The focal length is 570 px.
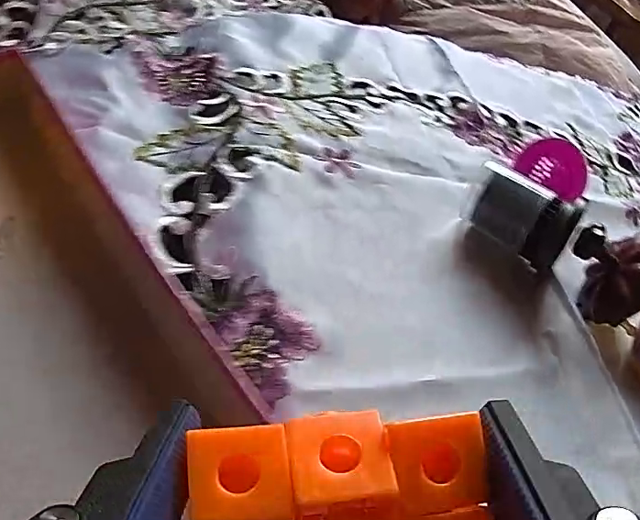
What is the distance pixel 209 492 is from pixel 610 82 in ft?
2.423

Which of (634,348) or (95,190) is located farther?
(634,348)

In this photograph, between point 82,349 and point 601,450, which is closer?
point 82,349

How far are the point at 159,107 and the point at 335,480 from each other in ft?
0.920

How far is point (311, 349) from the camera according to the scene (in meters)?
0.236

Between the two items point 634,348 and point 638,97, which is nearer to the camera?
point 634,348

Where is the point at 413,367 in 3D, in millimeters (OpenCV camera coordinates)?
(41, 48, 247)

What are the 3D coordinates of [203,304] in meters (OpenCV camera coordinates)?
(-0.051, 0.019, 0.241)

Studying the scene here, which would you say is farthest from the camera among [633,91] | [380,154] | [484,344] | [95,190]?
[633,91]

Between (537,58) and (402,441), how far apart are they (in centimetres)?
64.5

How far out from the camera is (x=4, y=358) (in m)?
0.191

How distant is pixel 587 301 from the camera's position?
30.6cm

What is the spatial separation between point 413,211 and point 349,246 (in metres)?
0.058

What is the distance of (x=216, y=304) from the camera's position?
0.240 meters

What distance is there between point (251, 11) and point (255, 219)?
24.8cm

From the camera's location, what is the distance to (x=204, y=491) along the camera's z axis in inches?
3.82

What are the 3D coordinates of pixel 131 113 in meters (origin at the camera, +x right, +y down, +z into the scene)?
(-0.110, -0.085, 0.309)

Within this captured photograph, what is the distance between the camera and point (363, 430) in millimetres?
103

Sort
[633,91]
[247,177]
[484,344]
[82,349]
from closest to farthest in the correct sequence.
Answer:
[82,349]
[484,344]
[247,177]
[633,91]

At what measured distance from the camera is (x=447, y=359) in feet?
0.841

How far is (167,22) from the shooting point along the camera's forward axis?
0.386m

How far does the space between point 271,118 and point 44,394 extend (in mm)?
213

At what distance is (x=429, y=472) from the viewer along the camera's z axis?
0.100 m
